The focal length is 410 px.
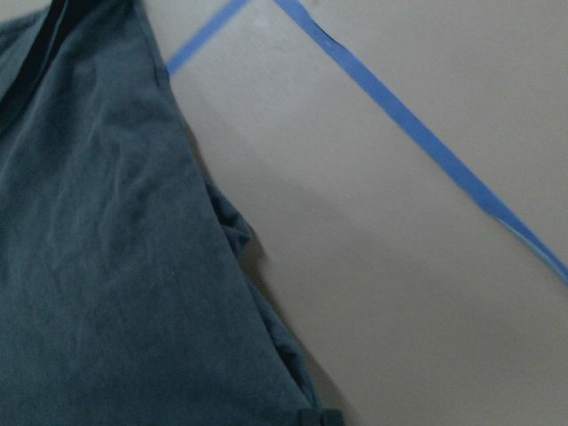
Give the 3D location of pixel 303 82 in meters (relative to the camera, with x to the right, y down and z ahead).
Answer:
(0.011, -0.078, 0.247)

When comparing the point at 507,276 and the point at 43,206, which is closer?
the point at 507,276

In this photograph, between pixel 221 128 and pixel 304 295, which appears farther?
pixel 221 128

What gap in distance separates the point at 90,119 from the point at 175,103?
0.180 feet

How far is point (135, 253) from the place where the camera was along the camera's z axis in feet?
0.740

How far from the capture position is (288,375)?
188mm

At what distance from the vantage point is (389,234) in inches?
9.00

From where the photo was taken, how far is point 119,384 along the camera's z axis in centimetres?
21.5

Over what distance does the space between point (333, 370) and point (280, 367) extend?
4.8cm

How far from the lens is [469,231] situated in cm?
22.1

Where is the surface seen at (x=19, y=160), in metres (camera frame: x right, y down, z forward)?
(-0.168, -0.033, 0.259)

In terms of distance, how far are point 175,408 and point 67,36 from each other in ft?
0.789

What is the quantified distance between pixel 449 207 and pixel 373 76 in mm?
87

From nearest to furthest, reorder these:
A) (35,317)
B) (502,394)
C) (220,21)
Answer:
(502,394), (35,317), (220,21)

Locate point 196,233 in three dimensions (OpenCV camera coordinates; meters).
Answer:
(-0.048, 0.012, 0.223)

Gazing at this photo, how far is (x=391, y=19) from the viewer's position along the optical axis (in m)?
0.241

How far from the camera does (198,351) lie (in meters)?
0.205

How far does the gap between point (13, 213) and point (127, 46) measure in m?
0.129

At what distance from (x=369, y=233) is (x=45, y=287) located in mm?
192

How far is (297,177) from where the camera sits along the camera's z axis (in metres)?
0.241

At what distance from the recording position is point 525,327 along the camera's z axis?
211 mm

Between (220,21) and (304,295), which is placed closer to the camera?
(304,295)

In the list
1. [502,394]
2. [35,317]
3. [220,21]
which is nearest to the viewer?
[502,394]
